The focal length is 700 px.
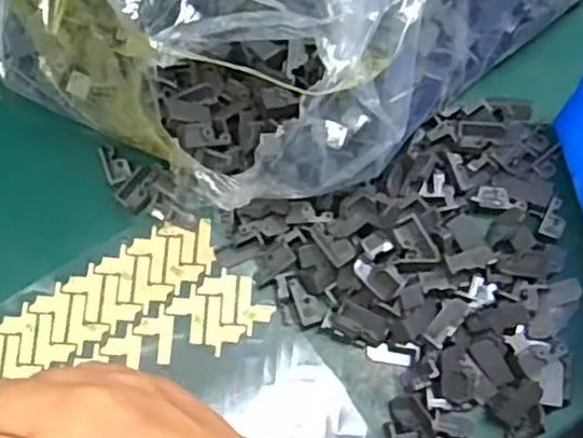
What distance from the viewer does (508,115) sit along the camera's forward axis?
13.57 inches

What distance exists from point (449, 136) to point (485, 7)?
56 millimetres

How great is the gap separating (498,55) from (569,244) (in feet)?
0.302

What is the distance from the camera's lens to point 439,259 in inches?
11.86

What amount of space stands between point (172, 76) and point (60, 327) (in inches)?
4.76

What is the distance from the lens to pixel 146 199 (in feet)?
1.051

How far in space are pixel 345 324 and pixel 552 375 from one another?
0.089 meters

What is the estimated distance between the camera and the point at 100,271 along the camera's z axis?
310mm

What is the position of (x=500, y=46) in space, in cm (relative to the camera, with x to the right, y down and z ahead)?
(9.3, -7.6, 33.3)

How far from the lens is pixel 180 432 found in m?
0.208

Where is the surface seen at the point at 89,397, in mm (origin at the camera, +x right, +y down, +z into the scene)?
(-62, 55, 204)

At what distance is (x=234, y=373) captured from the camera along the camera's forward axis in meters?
0.298

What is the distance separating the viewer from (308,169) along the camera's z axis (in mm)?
303

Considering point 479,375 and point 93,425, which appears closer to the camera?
point 93,425

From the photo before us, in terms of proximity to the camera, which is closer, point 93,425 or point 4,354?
point 93,425

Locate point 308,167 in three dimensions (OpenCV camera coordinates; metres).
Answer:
(0.006, -0.021, 0.303)

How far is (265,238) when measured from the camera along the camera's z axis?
312 millimetres

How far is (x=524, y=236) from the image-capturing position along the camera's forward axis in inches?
12.42

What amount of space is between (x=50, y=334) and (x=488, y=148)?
21.6 centimetres

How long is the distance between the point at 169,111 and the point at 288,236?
0.074m
